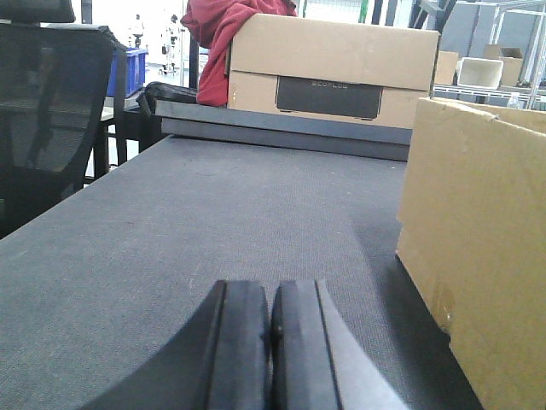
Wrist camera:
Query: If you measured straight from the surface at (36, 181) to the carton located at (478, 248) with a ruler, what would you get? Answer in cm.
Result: about 99.3cm
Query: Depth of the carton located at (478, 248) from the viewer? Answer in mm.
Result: about 309mm
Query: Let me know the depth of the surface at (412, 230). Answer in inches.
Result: about 18.1in
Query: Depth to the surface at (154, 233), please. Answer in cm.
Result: about 51.3cm
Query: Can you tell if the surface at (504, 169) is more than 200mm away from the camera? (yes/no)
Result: yes
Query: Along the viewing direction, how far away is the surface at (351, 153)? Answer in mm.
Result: about 961mm
